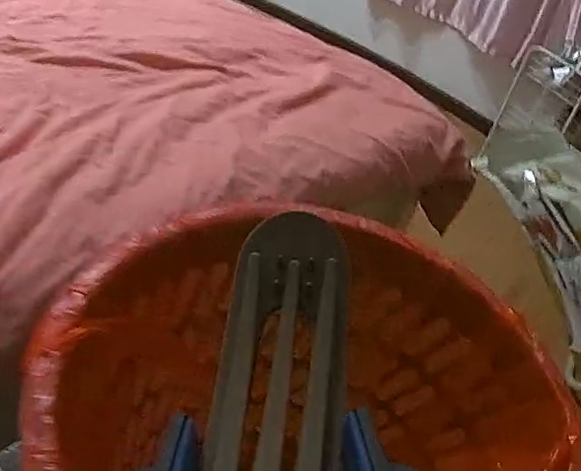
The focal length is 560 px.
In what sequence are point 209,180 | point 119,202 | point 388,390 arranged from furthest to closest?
point 209,180 → point 119,202 → point 388,390

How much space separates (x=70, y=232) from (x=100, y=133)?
0.719ft

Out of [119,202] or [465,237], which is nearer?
[119,202]

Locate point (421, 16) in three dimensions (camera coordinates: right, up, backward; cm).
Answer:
(60.0, 101.9, -238.8)

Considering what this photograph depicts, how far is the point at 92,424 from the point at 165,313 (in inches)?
3.43

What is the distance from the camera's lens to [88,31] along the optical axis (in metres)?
1.126

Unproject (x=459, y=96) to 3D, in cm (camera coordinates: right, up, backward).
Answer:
(76.6, 64.6, -241.4)

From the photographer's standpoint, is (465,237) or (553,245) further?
(465,237)

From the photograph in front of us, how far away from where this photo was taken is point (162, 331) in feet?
1.020

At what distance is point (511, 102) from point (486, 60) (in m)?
0.221

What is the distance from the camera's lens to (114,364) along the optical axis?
257 millimetres

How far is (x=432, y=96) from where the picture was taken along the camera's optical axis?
2.495 meters

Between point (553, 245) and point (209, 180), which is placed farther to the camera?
point (209, 180)

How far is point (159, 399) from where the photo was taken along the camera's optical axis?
35.3cm

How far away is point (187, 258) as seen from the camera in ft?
1.014

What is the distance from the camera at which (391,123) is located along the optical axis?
1053mm

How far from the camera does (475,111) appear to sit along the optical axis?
239.1 centimetres

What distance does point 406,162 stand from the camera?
1.038 m

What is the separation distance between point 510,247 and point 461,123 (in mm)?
868

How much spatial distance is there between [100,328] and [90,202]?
455 millimetres

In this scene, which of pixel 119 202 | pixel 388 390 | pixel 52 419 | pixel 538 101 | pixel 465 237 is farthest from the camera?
pixel 538 101

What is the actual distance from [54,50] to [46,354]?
3.235 feet

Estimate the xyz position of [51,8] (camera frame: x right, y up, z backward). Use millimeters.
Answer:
(-579, 575, -1206)
